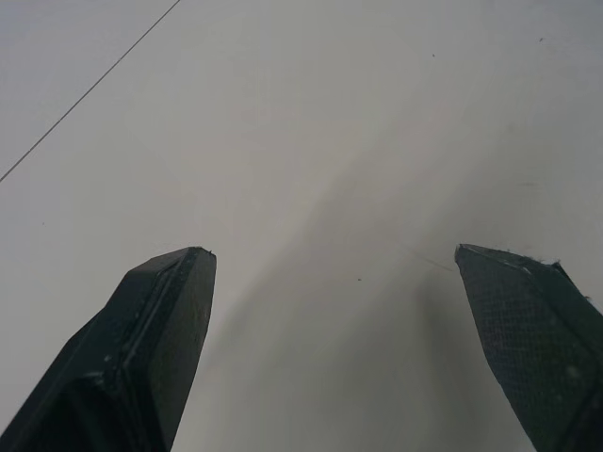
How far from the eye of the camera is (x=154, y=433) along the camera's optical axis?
61 millimetres

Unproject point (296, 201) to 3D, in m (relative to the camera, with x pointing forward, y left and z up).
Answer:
(0.165, 0.002, 0.010)

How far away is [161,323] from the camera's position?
62 millimetres

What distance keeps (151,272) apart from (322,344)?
8.0 centimetres

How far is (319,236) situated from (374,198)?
0.028 meters

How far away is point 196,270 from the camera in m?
0.083

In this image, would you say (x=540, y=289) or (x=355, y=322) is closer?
(x=540, y=289)

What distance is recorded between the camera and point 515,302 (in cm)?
7.3

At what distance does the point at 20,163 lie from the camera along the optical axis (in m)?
0.242

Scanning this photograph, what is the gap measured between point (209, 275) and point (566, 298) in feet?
0.254

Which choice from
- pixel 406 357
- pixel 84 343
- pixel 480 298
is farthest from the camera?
pixel 406 357

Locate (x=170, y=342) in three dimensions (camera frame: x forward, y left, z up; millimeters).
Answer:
(65, 23, -20)

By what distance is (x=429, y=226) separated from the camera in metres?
0.142

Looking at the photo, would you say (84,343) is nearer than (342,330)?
Yes

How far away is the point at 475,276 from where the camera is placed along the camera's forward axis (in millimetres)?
91

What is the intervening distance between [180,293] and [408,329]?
3.33 inches

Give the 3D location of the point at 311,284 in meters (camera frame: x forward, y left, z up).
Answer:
(0.147, -0.004, -0.024)

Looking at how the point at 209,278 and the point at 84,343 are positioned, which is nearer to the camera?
the point at 84,343

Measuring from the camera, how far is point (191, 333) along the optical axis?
7.8cm

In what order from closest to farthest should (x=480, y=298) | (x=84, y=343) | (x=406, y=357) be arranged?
(x=84, y=343) → (x=480, y=298) → (x=406, y=357)

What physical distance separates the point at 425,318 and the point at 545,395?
0.060 metres

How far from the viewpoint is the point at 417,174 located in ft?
0.507

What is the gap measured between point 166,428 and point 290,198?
11.5 centimetres
